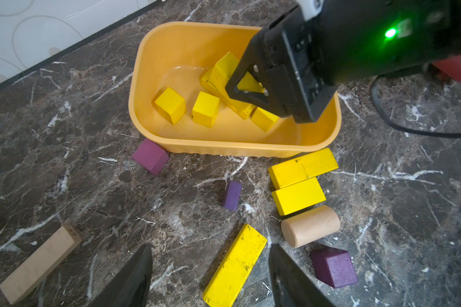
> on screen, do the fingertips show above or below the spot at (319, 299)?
above
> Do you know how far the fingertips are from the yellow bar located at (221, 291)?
5.1 inches
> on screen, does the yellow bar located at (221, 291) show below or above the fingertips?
below
